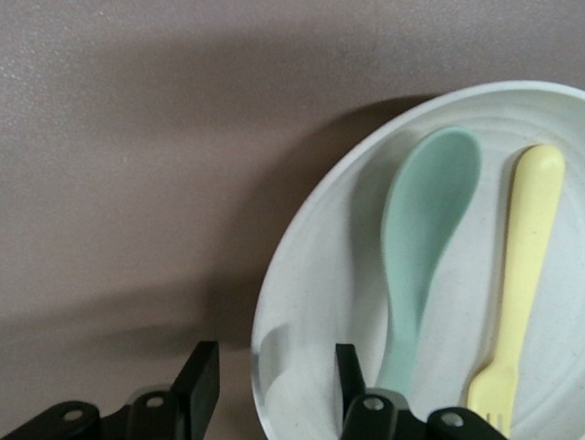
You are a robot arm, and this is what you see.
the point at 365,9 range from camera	15.5 cm.
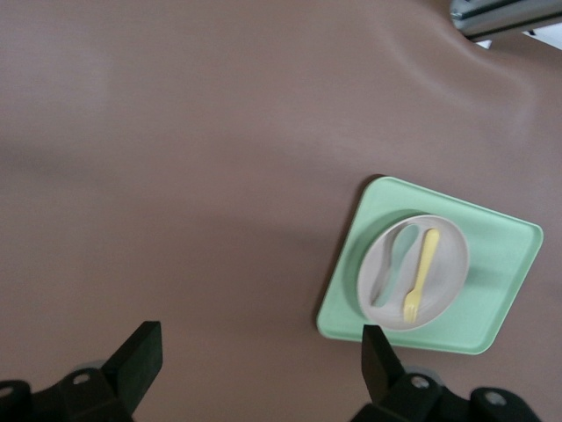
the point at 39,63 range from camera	34.8 cm.
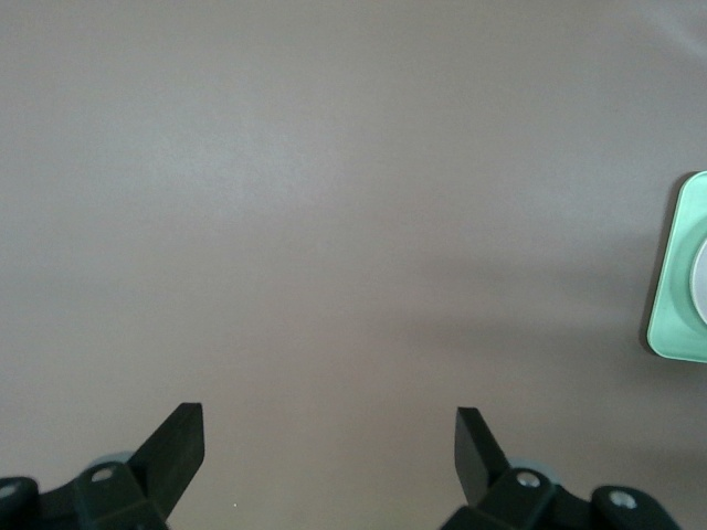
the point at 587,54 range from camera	56.9 cm.
